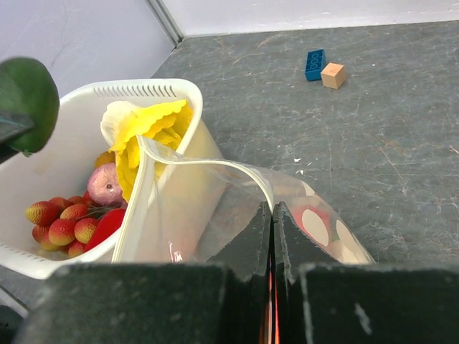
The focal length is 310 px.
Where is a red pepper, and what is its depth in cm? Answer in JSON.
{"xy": [109, 223], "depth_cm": 41.1}
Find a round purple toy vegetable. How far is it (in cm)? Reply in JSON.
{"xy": [103, 186], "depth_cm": 49.5}
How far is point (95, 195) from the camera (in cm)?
50.0
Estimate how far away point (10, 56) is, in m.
0.603
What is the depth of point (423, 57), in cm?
51.6
